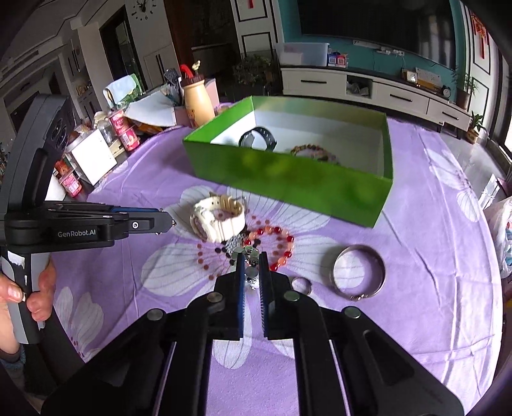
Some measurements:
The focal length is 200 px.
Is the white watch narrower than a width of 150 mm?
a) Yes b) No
a
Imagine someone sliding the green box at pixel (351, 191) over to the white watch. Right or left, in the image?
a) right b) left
b
